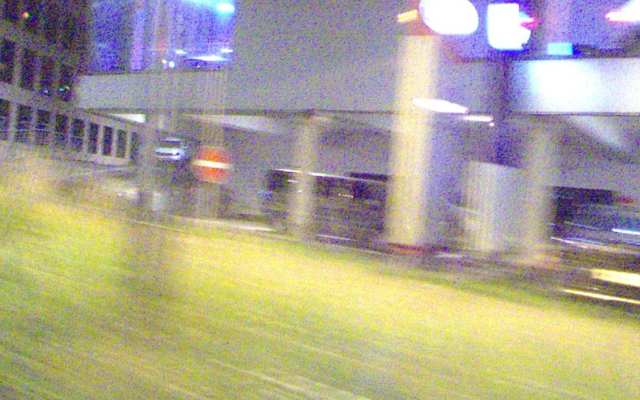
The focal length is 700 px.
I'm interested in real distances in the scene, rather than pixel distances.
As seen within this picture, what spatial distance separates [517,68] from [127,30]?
1292 centimetres

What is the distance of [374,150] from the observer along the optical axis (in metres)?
28.8

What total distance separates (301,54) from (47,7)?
37.0 metres

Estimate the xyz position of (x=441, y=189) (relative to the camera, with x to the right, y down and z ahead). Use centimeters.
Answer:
(183, -16, 1032)

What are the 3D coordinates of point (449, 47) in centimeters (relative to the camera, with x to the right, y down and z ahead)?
(198, -223, 1040)

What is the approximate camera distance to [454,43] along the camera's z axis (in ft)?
34.4

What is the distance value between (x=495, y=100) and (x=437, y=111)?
2.09 m

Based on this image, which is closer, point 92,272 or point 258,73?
point 92,272

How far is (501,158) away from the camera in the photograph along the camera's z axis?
1207cm

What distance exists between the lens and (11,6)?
149 ft

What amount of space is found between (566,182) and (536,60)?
12.5 meters

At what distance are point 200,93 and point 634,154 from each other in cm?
1337

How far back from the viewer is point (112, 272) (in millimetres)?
5329

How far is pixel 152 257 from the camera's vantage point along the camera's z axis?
176 inches

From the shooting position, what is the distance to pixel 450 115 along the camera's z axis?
1041 cm

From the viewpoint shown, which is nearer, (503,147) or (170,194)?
(170,194)

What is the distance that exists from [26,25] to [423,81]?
42.6 metres

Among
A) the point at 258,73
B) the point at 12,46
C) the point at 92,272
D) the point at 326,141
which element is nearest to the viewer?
the point at 92,272

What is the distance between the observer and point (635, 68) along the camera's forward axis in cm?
1184

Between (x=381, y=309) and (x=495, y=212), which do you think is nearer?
(x=381, y=309)

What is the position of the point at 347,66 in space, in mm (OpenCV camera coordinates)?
(676, -2916, 15895)

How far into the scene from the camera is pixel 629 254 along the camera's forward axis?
744 cm

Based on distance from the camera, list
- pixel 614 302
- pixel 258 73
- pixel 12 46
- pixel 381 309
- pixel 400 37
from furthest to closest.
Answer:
pixel 12 46, pixel 258 73, pixel 400 37, pixel 614 302, pixel 381 309
